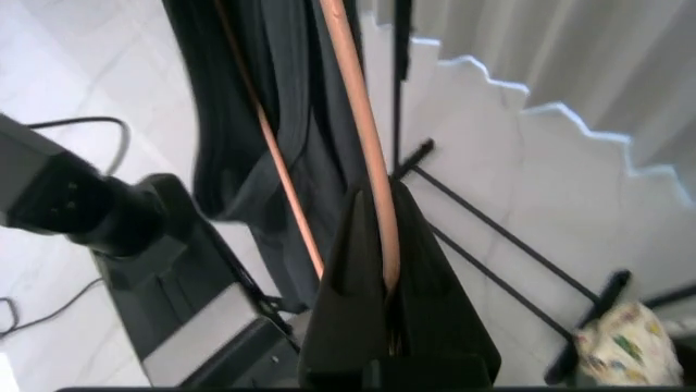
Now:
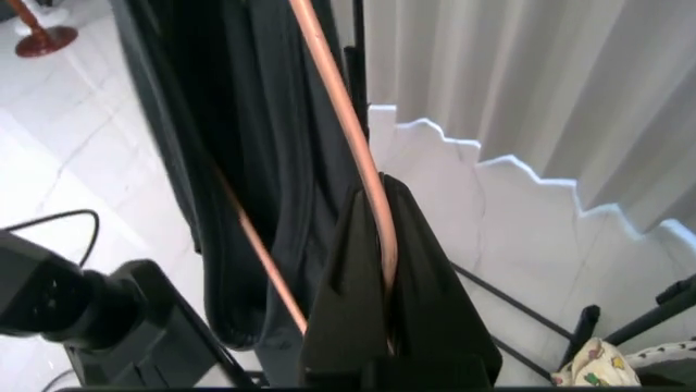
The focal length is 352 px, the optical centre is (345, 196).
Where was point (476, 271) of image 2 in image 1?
[505, 223]
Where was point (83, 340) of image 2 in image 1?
[106, 246]
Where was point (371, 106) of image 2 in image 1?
[412, 38]
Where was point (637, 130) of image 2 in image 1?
out of view
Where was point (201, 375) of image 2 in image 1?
[221, 290]
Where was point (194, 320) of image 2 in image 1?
[215, 238]
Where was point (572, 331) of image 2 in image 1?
[597, 293]
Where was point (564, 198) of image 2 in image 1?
[614, 155]
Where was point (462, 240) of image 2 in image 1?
[494, 190]
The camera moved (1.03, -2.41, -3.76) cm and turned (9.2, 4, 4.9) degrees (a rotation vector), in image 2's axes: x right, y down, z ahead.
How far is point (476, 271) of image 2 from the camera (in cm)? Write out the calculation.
Match in image 1: (505, 223)
Lens distortion: small
With the camera's turn undone = (505, 223) rotated by (-9.2, -4, -4.9) degrees = (483, 267)
Shift in x = 483 - 476 = 7 px, too small to triangulate
Depth by eye: about 119.4 cm
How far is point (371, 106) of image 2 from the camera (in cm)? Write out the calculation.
Match in image 1: (412, 38)
Lens distortion: small
With the camera's turn undone = (412, 38) rotated by (-9.2, -4, -4.9) degrees = (373, 99)
Shift in y = 99 - 106 = -7 px, too small to triangulate
Depth by eye: about 175.3 cm
